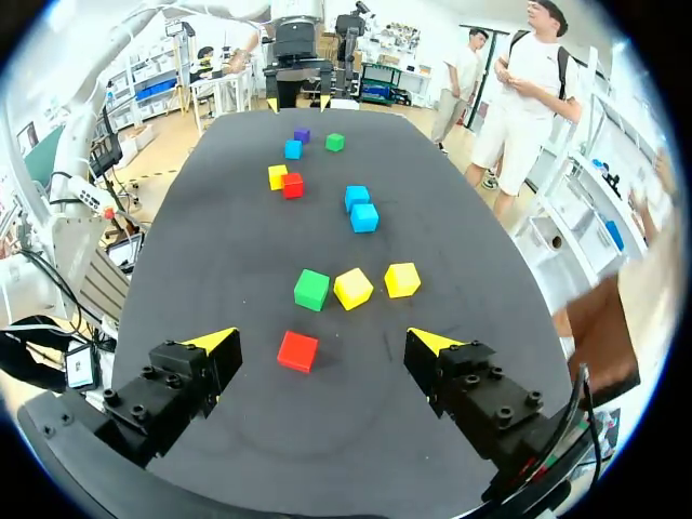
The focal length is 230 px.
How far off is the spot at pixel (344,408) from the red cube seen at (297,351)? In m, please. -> 0.075
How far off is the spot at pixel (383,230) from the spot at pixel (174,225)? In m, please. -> 0.334
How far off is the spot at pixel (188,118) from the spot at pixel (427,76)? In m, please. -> 4.294
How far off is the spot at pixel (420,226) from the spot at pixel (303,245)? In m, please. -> 0.190
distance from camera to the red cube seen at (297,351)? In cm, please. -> 19.0
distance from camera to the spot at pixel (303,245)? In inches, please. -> 12.0
